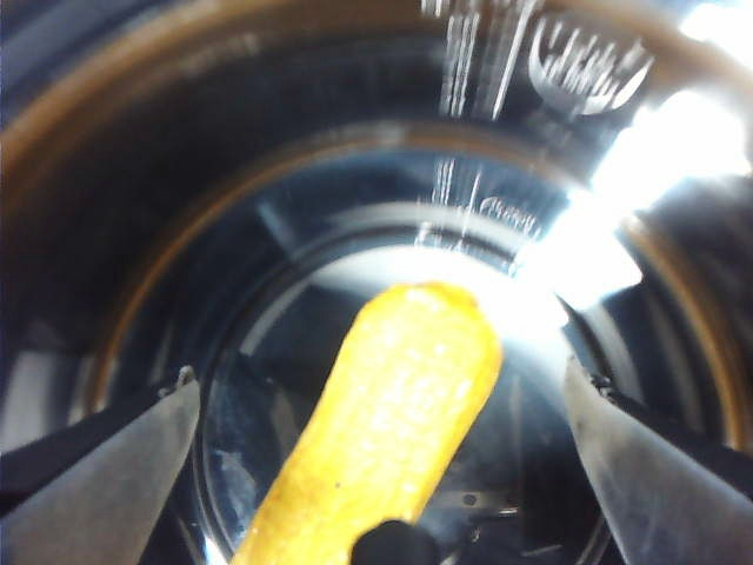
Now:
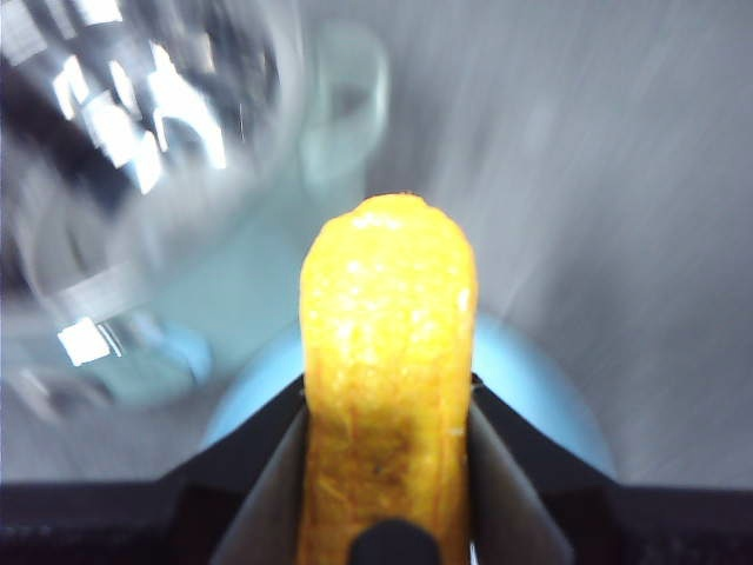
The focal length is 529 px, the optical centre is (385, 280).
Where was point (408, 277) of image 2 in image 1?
moved
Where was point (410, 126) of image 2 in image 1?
out of view
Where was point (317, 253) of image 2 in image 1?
moved
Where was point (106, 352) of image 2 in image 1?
out of view
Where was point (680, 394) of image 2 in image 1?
out of view
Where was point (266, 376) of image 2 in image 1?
out of view
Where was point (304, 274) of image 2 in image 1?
moved
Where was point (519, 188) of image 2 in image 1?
out of view
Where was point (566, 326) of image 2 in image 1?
out of view
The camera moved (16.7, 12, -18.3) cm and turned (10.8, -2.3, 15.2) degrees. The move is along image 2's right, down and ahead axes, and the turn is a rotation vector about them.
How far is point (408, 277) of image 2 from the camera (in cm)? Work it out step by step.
In image 1: it moved, so can't triangulate
Depth by eye ≈ 9.9 cm
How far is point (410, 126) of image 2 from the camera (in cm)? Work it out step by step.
In image 1: out of view, so can't triangulate
Depth by eye ≈ 38.4 cm
